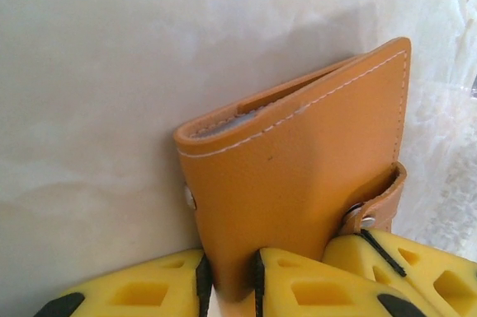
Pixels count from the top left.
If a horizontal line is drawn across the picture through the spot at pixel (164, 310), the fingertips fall above it.
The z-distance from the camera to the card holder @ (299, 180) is 8.3 cm.
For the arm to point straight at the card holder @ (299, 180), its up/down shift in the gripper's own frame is 2.7 cm up.
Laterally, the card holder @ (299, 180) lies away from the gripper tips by 1.7 cm right.
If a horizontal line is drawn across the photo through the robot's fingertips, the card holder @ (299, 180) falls above it.
